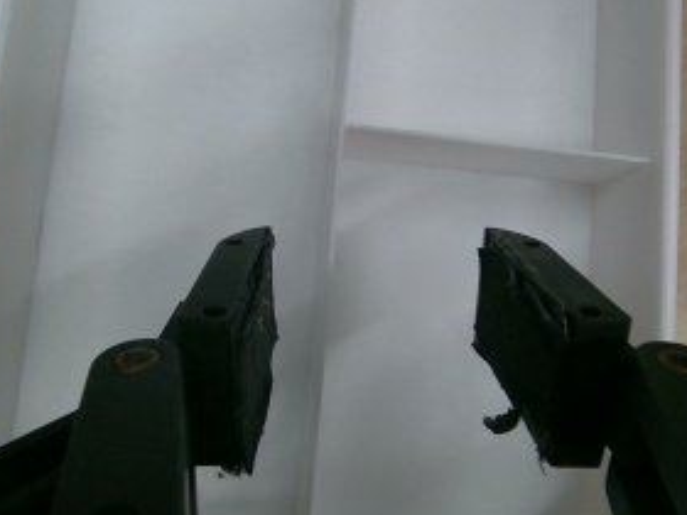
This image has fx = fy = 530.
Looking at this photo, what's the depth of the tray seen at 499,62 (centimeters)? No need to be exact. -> 15
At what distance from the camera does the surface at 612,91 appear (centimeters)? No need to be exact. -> 15
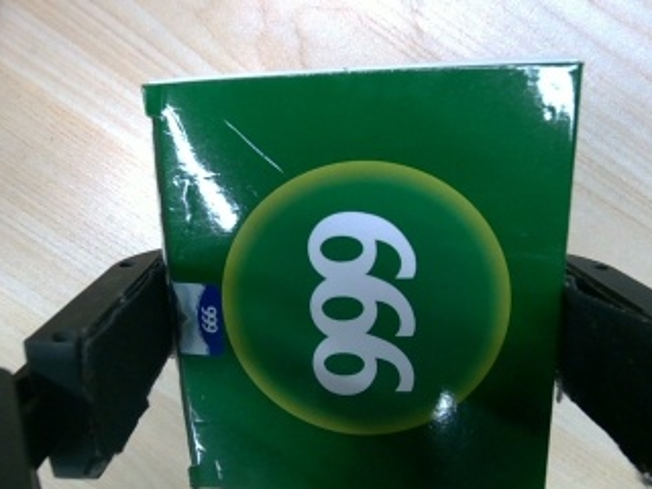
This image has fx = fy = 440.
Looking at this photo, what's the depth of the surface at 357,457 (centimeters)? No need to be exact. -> 8
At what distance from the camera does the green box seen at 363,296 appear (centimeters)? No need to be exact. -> 7
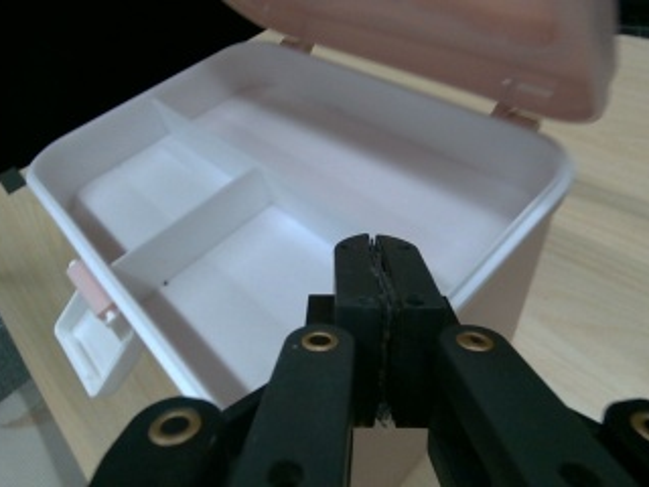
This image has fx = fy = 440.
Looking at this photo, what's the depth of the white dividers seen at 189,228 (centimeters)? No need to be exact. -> 18
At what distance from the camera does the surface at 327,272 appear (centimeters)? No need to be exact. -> 17
